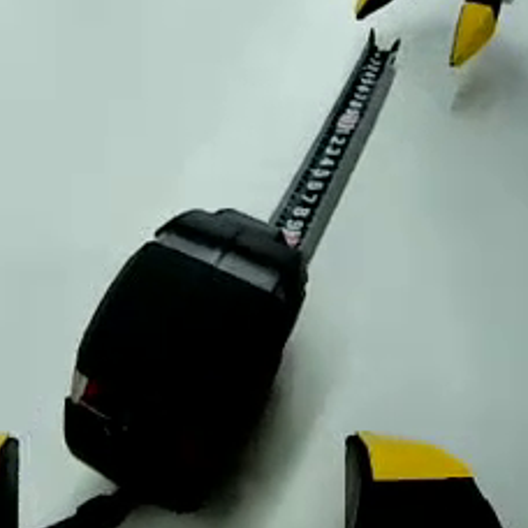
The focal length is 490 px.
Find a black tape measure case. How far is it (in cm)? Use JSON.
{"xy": [195, 318], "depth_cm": 10.4}
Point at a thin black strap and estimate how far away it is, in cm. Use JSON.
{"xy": [103, 510], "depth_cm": 13.8}
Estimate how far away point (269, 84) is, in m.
0.31
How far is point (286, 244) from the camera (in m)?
0.13
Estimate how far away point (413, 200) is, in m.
0.25
